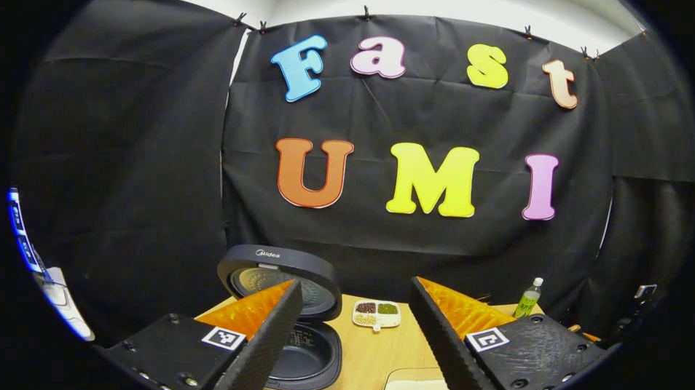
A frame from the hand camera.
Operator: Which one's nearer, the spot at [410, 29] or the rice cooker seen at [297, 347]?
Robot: rice cooker seen at [297, 347]
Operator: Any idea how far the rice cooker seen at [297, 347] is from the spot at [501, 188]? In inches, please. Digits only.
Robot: 33.9
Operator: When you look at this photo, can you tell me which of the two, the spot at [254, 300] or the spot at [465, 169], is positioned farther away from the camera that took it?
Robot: spot at [465, 169]
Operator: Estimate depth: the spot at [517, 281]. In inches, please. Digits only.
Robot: 26.5
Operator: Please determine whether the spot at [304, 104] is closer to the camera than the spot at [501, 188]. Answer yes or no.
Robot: no
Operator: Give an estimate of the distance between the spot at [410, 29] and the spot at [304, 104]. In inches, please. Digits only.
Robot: 23.1
